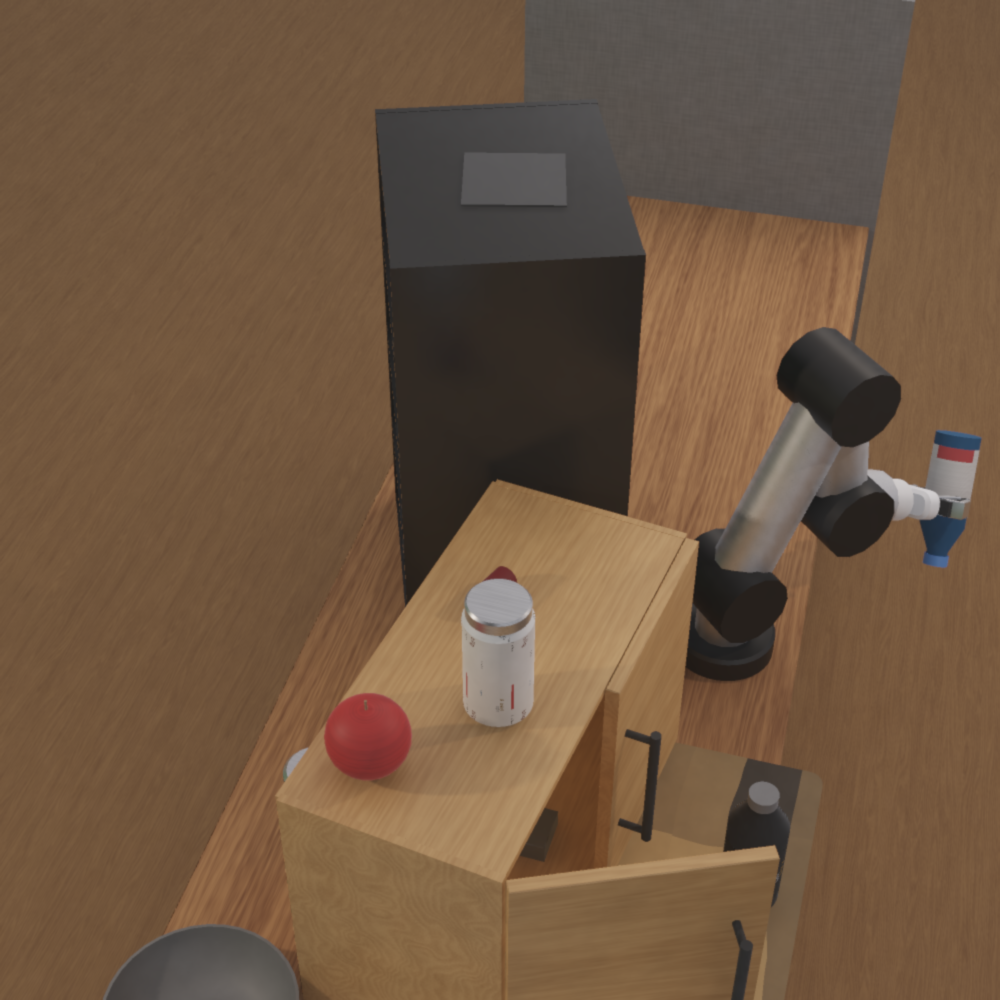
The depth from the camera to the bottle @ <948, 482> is 1.98 meters.
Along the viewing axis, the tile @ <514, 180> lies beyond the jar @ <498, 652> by 0.29 meters.
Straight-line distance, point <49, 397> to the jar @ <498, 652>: 2.22 meters.
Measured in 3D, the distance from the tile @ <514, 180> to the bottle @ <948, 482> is 0.68 meters.
